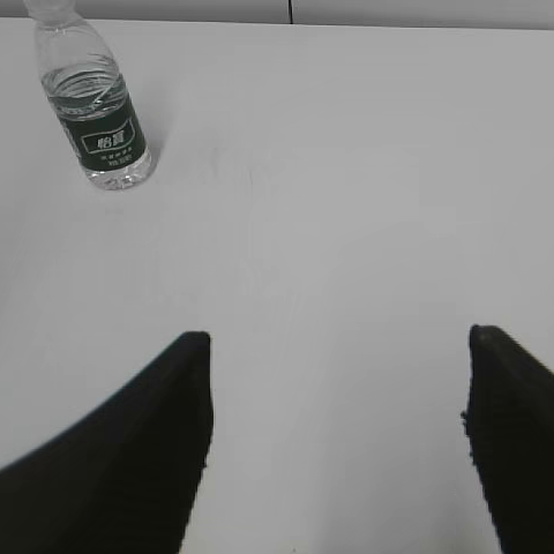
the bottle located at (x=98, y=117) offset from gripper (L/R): 17.9 centimetres left
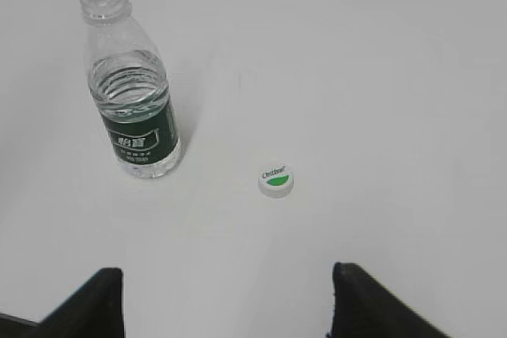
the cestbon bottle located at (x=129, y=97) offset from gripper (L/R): 6.8 centimetres left
